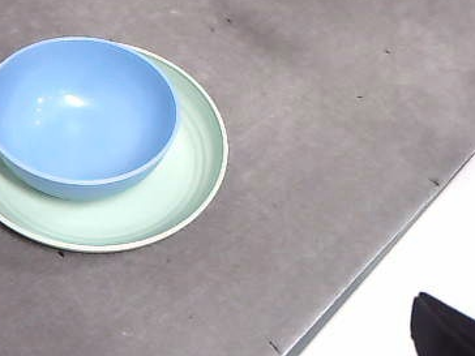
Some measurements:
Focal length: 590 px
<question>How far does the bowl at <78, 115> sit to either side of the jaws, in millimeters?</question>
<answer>Left by 96 millimeters</answer>
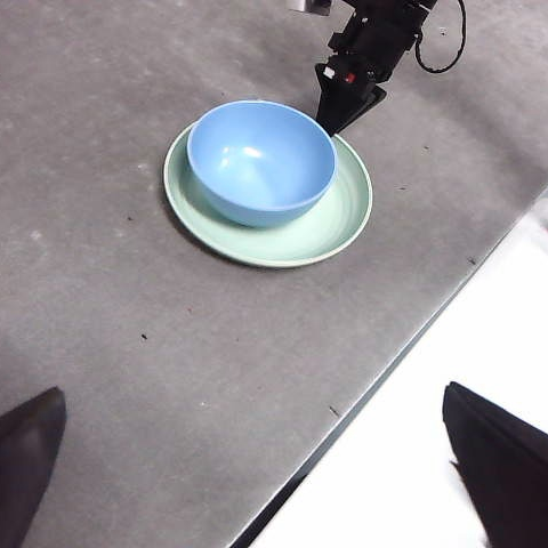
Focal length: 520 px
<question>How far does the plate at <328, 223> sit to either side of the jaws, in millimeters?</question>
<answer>Right by 69 millimeters</answer>
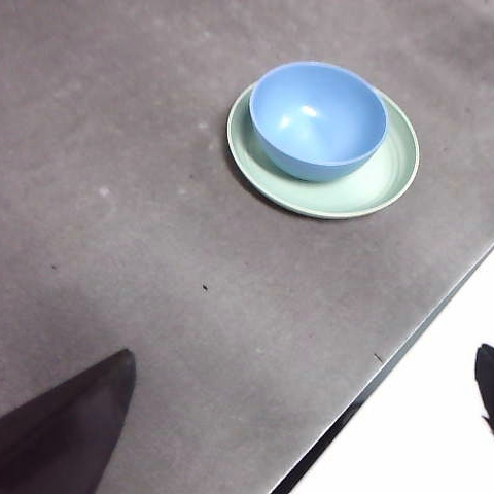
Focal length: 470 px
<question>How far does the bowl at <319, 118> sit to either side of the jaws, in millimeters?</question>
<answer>Right by 12 millimeters</answer>
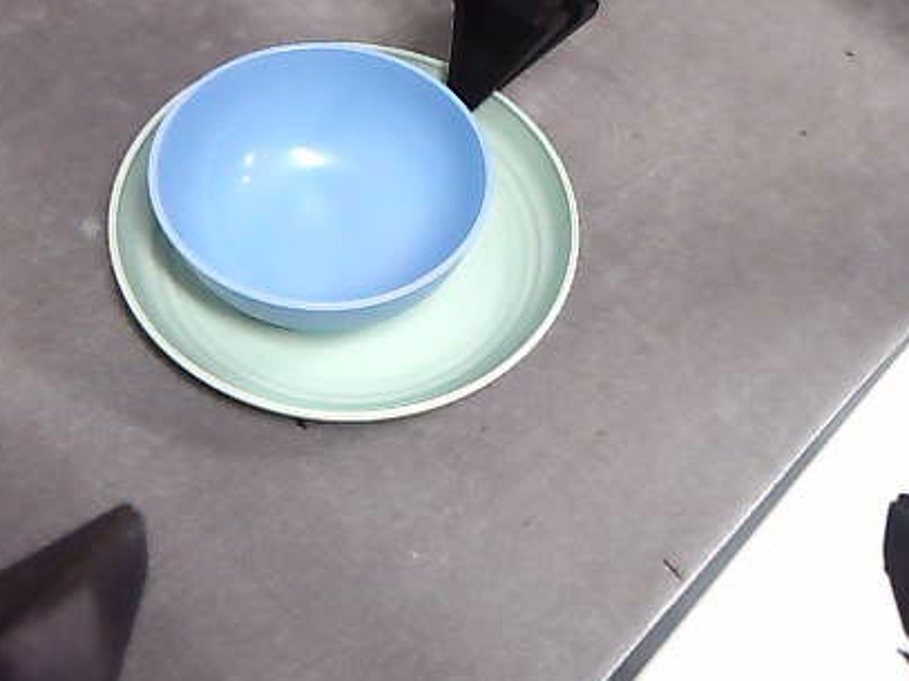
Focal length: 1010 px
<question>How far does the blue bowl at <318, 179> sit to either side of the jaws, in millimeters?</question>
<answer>Left by 95 millimeters</answer>
